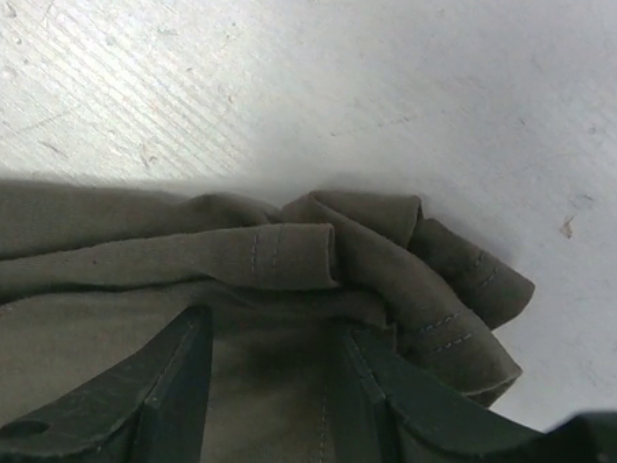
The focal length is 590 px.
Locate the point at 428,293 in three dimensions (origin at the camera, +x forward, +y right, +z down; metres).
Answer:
(0.142, 0.028, 0.015)

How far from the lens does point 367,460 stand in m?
0.08

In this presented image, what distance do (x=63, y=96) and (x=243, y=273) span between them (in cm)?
6.1

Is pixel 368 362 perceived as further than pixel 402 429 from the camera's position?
Yes

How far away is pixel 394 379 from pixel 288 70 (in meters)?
0.07

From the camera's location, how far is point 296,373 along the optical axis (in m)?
0.17

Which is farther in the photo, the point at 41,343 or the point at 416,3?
the point at 41,343

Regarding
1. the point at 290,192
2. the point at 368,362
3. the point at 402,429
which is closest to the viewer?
the point at 402,429

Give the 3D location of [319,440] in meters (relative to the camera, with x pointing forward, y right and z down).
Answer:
(0.171, 0.003, 0.061)

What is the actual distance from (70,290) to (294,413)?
7.2 centimetres

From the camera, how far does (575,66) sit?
0.424 feet

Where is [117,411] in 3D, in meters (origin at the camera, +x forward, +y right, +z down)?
(0.078, -0.026, 0.024)

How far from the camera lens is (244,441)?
0.567ft

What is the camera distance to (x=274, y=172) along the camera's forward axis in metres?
0.14

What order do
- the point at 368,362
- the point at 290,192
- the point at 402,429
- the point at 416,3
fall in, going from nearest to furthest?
the point at 402,429, the point at 368,362, the point at 416,3, the point at 290,192

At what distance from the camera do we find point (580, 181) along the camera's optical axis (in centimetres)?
14.0

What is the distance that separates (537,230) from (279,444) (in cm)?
9.3

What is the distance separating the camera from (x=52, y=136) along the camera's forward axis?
14.4cm

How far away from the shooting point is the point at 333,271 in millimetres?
145

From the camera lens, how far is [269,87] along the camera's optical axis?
0.444 feet

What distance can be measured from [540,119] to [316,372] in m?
0.09

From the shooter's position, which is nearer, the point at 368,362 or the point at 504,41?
the point at 368,362

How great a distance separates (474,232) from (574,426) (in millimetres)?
116
